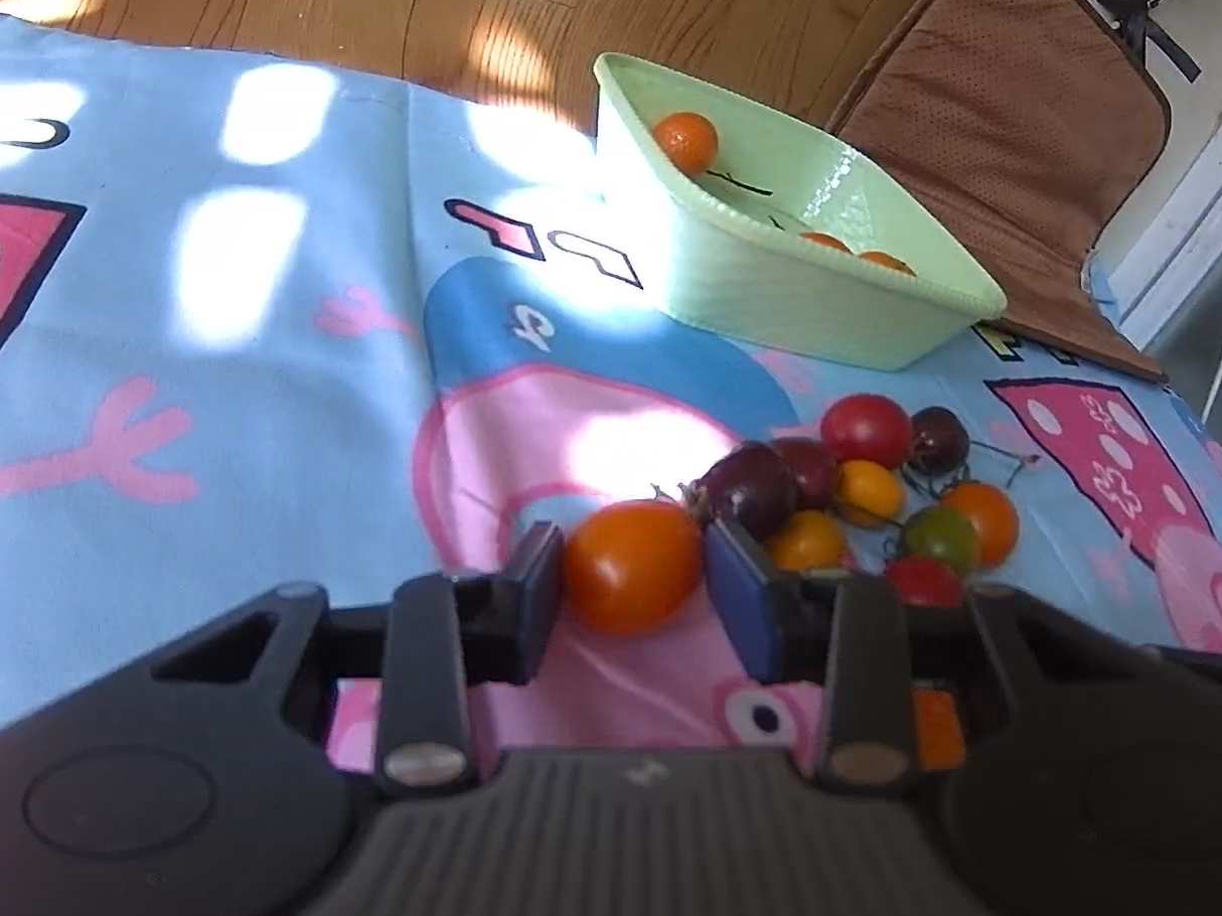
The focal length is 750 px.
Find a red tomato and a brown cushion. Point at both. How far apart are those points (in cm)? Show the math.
Red tomato: pixel (866, 426), depth ≈ 23.4 cm
Brown cushion: pixel (1006, 103), depth ≈ 49.2 cm
Difference across the image ≈ 29.3 cm
Depth difference = 49.2 - 23.4 = 25.8 cm
Straight-line distance = sqrt(difference across the image^2 + depth difference^2) = sqrt(29.3^2 + 25.8^2) = 39.0 cm
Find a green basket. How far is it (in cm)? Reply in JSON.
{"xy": [726, 262], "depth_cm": 24.9}
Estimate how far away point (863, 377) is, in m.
0.304
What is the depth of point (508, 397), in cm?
20.2
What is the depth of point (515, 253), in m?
0.260
